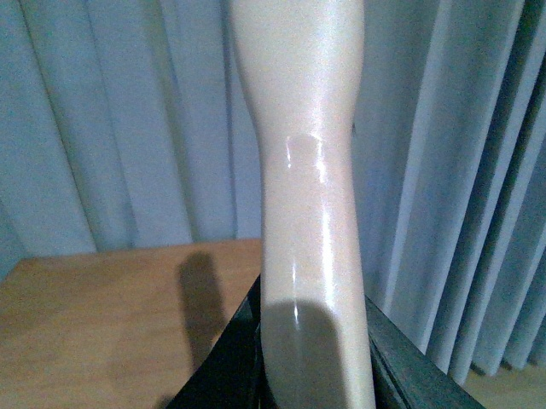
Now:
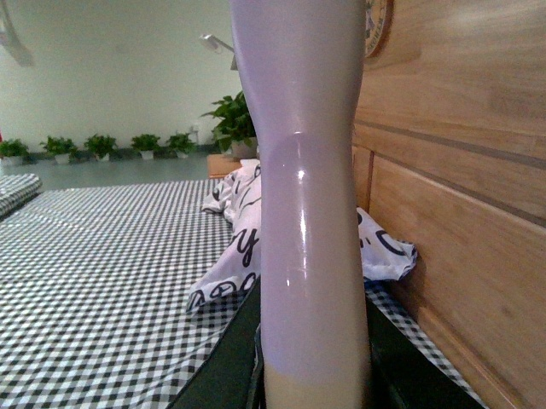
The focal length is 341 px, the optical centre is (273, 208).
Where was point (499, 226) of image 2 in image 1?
out of view
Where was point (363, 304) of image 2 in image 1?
on the gripper
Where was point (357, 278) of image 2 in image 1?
on the gripper
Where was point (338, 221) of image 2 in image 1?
moved
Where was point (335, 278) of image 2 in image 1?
moved
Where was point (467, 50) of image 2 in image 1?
out of view
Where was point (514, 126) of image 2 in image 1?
out of view
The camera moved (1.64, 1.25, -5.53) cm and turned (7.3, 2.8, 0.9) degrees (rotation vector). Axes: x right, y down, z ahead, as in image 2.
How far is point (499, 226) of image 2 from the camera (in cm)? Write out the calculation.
Match in image 1: out of view, so can't triangulate
Depth ≈ 42.6 cm
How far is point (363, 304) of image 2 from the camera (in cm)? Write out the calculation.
Match in image 1: it moves with the camera, so can't triangulate
Depth ≈ 7.6 cm
